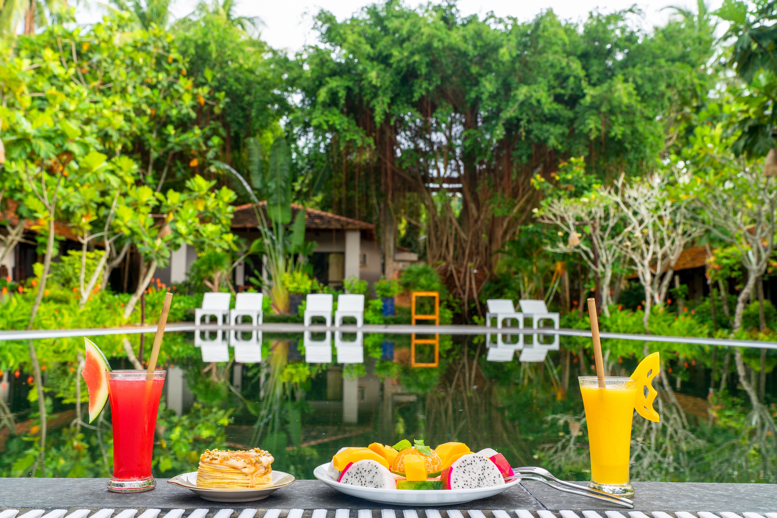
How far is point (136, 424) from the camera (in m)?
1.067
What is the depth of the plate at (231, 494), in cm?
105.4
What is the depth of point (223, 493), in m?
1.043
